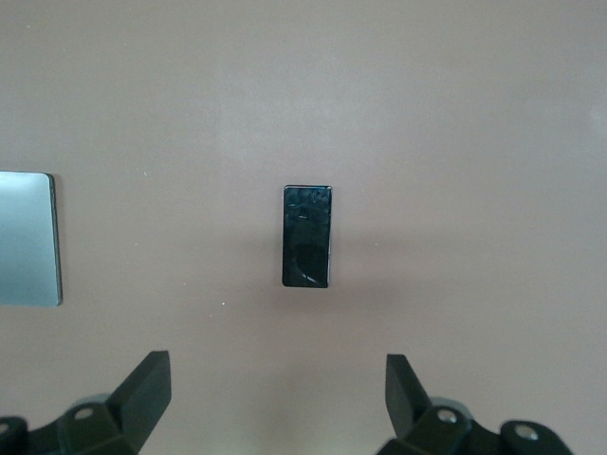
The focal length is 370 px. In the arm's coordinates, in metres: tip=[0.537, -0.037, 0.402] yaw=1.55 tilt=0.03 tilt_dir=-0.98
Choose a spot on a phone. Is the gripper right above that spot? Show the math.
Phone: at (306, 217)
Spot straight below the gripper: (302, 233)
Offset right in the image ≈ 0.007 m
Offset up in the image ≈ 0.025 m
Image right, in the arm's axes = (cos(yaw), sin(yaw)) = (cos(1.55), sin(1.55)) = (0.021, 1.000)
Image up, in the arm's axes = (-sin(yaw), cos(yaw)) = (-1.000, 0.021)
Move = offset right × image right + offset up × image up = 0.007 × (0.021, 1.000) + 0.025 × (-1.000, 0.021) = (-0.025, 0.008) m
New position = tip + move = (0.537, -0.037) + (-0.025, 0.008) = (0.512, -0.029) m
Length of the move = √((-0.025)² + 0.008²) = 0.026 m
Lined up (within 0.02 m)? 0.026 ≥ 0.02, so no
